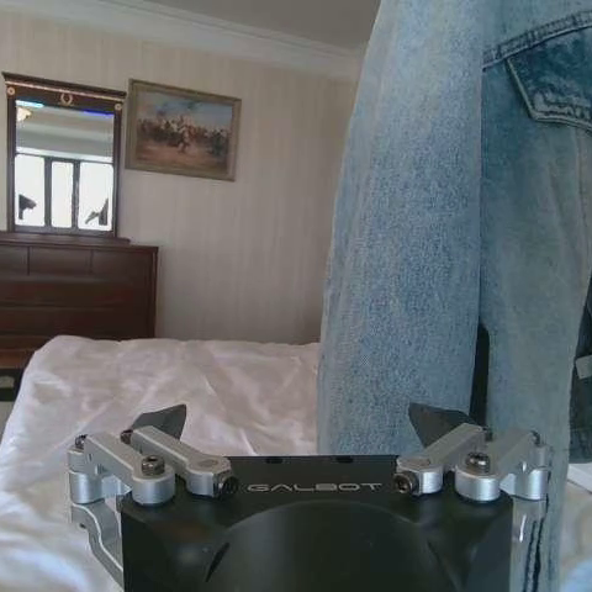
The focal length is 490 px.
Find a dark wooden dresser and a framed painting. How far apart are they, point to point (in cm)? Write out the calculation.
Dark wooden dresser: at (26, 289), depth ≈ 291.7 cm
Framed painting: at (181, 132), depth ≈ 345.7 cm
Gap in the image plane ≈ 140.8 cm
Depth gap = 345.7 - 291.7 = 54.0 cm
Straight-line distance = √(gap in the image plane² + depth gap²) = √(140.8² + 54.0²) = 150.8 cm
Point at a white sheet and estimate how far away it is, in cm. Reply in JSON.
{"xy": [248, 394], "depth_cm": 127.4}
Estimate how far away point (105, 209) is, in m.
3.40
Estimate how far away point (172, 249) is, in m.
3.61
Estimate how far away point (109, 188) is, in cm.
338.7
